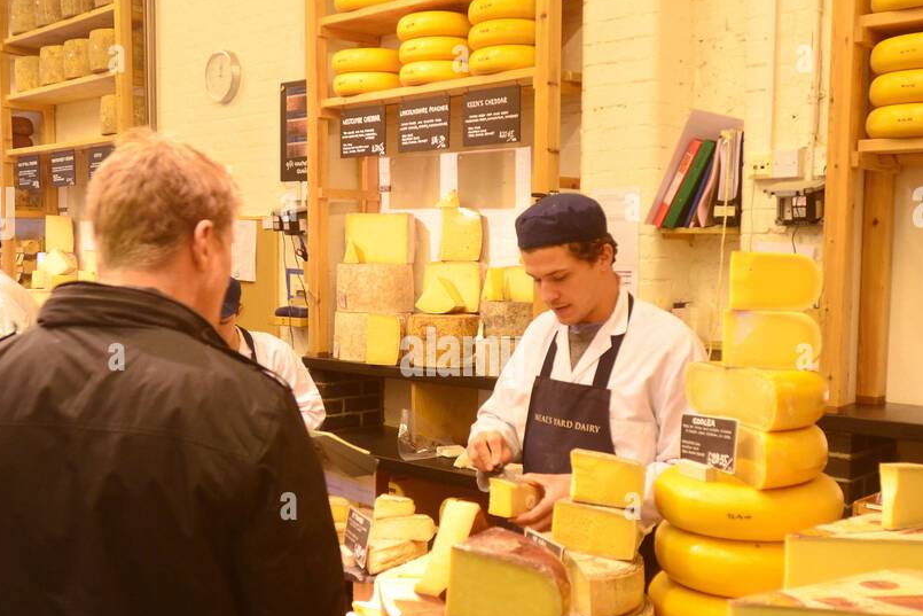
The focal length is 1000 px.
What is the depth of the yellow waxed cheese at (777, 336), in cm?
209.2
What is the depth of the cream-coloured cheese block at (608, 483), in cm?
186.1
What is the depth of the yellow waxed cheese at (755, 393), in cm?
193.8
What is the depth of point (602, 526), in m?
1.770
